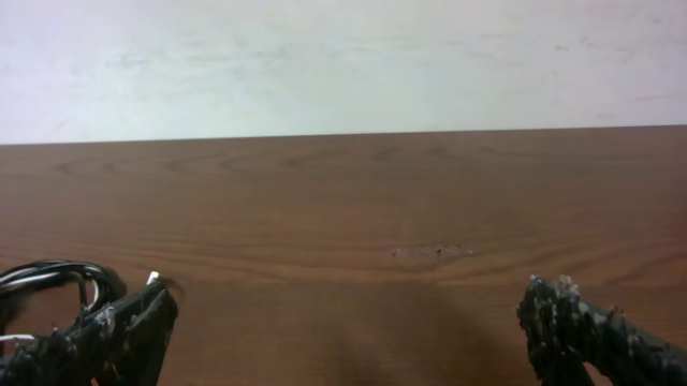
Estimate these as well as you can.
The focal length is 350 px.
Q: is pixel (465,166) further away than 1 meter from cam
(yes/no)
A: no
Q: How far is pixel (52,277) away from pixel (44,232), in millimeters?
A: 129 millimeters
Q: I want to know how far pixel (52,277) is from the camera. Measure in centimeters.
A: 33.2 centimeters
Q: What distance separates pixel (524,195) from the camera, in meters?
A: 0.425 meters
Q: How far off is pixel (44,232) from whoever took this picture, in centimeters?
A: 42.3 centimeters
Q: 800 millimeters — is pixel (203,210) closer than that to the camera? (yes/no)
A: yes
